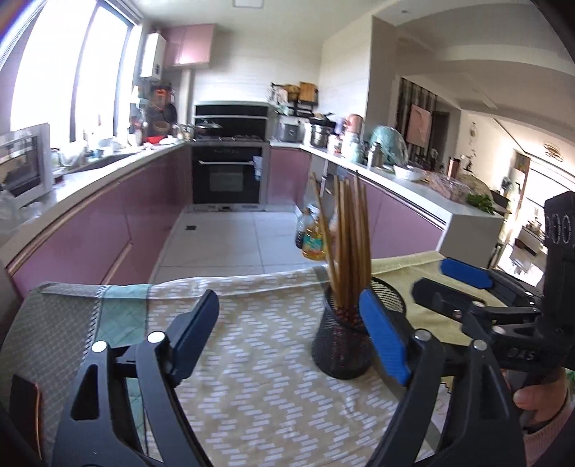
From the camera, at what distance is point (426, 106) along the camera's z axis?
285.2cm

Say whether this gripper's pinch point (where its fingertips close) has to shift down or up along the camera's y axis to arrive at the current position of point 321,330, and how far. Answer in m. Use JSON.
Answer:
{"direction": "down", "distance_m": 0.069}

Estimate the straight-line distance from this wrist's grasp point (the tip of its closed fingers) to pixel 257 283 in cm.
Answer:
20.6

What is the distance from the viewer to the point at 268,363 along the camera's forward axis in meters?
0.223

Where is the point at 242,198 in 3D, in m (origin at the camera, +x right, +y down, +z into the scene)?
(-0.504, -0.371, 2.363)

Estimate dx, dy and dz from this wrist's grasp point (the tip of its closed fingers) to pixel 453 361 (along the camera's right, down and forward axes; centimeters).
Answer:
(6.6, 1.7, -7.2)

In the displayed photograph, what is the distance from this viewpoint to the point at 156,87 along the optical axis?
177.6 centimetres

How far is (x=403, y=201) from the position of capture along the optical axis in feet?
2.769

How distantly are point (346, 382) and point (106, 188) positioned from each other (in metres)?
0.984

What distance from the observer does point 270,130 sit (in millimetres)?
2483

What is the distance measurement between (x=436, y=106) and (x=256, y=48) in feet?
10.770

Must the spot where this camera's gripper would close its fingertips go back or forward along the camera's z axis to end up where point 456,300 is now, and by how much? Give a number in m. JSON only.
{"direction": "back", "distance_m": 0.032}

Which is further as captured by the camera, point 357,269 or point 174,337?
point 357,269

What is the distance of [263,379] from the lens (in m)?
0.202

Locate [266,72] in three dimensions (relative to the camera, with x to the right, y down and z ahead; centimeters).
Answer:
(-28.0, -196.1, 219.1)

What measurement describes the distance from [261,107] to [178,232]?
169.7 cm

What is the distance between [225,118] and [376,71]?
1697 millimetres

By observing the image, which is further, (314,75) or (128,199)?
(314,75)

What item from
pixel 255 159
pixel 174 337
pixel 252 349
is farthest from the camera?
pixel 255 159

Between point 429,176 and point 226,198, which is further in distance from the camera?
point 226,198

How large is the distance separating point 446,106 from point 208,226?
4.677m

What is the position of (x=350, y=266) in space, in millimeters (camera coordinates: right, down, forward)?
(66, 36, 230)

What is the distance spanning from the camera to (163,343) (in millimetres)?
61

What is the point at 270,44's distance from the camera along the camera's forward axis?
6.549 ft

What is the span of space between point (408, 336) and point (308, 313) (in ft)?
0.788

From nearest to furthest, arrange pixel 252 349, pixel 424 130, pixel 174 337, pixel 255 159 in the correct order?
pixel 174 337, pixel 252 349, pixel 255 159, pixel 424 130

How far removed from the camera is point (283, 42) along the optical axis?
201.6cm
